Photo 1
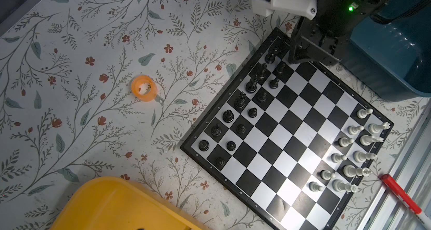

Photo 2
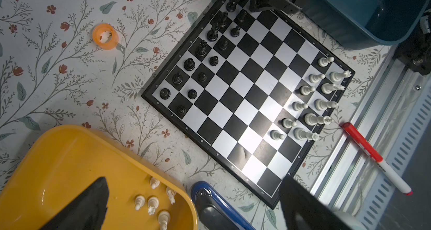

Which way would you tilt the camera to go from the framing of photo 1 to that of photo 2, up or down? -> down
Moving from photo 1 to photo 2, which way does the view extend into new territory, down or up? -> down
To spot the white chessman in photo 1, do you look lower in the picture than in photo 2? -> yes
